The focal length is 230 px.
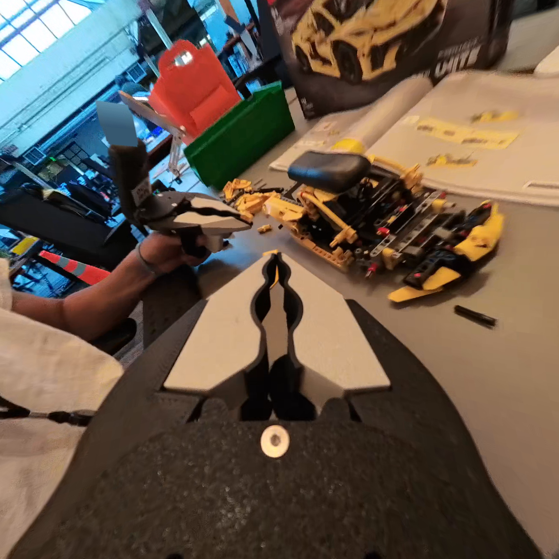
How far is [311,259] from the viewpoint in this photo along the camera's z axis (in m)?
0.29

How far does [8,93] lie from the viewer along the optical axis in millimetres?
4540

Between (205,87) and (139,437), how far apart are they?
1.24m

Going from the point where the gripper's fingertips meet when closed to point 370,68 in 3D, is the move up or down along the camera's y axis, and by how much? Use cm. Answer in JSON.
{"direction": "up", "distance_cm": 36.9}

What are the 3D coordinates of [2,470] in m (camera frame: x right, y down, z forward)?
(-0.250, 0.173, 0.212)

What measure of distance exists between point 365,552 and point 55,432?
0.37 m

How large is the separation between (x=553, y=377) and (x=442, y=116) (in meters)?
0.31

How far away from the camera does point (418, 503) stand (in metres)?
0.04

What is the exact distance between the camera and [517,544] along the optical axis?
0.04 metres

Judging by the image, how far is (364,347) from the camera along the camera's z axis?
0.247ft

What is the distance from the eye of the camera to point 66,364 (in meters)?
0.32

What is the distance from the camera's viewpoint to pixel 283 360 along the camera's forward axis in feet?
0.73

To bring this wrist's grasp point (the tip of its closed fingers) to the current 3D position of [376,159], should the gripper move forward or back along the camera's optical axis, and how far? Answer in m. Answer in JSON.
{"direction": "forward", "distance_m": 0.076}

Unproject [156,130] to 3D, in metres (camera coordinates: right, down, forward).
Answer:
(-1.923, -2.323, 3.658)

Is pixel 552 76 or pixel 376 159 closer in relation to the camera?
pixel 376 159

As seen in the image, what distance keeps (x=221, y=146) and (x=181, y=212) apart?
0.31 m

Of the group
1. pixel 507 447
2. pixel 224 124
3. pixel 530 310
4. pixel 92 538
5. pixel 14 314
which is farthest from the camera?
pixel 224 124

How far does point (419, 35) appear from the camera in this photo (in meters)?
0.35

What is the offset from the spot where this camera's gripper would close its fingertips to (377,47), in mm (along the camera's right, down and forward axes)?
(167, -378, 246)

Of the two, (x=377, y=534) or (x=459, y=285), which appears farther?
(x=459, y=285)

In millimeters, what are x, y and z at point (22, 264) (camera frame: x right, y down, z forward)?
(-2964, -170, 2709)

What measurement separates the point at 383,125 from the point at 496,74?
13.2 cm

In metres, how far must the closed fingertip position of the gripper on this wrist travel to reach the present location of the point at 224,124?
0.74

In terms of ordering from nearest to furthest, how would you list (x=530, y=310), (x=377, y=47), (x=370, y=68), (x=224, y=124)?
(x=530, y=310), (x=377, y=47), (x=370, y=68), (x=224, y=124)

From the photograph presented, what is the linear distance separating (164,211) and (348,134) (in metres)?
0.30

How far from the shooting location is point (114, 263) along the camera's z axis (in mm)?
1050

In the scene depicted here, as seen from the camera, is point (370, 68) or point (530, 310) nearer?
point (530, 310)
